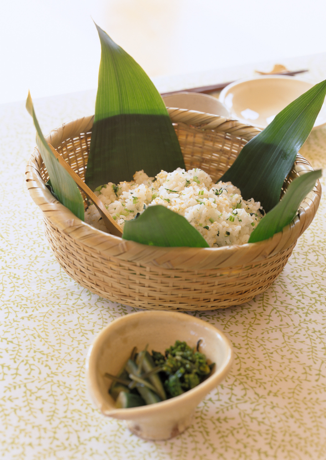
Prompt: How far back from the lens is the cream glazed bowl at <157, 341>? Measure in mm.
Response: 433 mm

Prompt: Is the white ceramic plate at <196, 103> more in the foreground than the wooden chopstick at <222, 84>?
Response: Yes

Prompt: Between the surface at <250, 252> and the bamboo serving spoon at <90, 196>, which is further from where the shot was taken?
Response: The bamboo serving spoon at <90, 196>

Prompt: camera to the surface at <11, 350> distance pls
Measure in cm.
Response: 47.4 cm

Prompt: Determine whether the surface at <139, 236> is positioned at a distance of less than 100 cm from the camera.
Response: Yes

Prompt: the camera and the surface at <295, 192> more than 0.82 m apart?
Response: No

